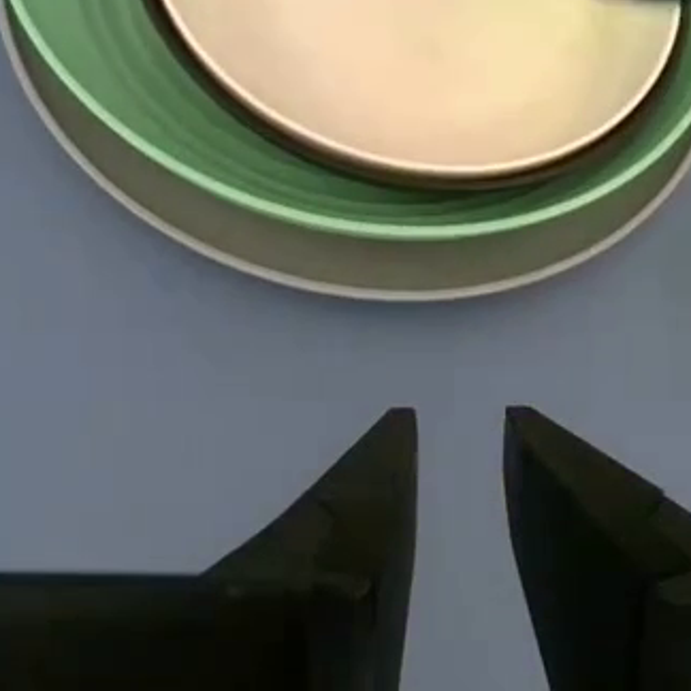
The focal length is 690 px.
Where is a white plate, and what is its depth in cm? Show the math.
Pixel: (436, 60)
Endpoints: (195, 52), (670, 52)
Size in the image = 670 - 195 = 475 px
Real size ≈ 15.5 cm
Depth = focal length · real size / size in the image = 690 · 15.5 / 475 = 22.5 cm
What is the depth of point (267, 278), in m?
0.206
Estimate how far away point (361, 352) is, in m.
0.221
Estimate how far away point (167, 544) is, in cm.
19.4
